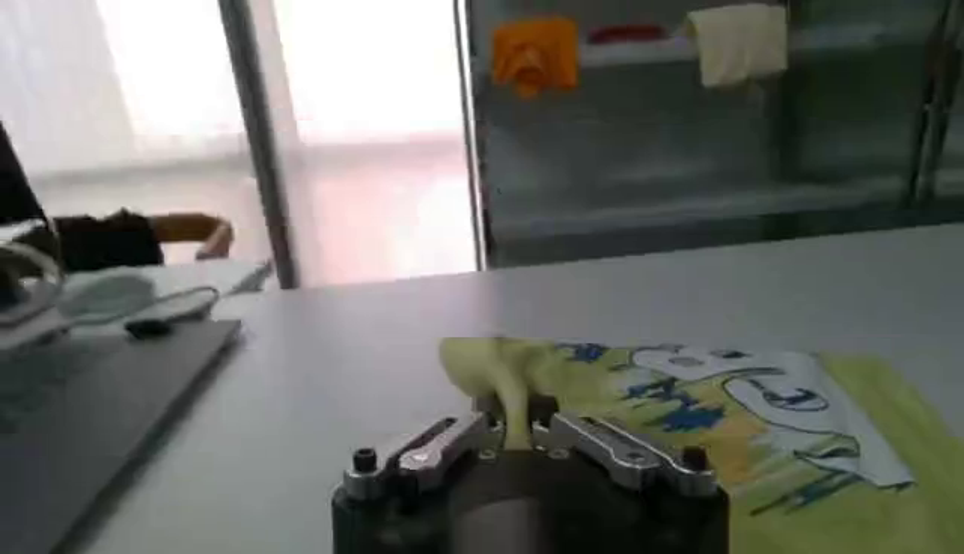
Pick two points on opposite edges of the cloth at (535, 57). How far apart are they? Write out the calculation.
Real size ~ 18.0 cm
Edge pixels: (493, 57), (577, 57)
Size in the image = 577 - 493 = 84 px
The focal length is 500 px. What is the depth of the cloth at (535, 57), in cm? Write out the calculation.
Distance from the camera = focal length * real size / size in the image = 500 * 18.0 / 84 = 107.1 cm
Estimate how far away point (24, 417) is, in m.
0.346
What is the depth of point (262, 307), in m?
0.561
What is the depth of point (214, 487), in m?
0.279
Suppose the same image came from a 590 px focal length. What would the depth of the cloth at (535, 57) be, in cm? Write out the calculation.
Distance from the camera = focal length * real size / size in the image = 590 * 18.0 / 84 = 126.4 cm
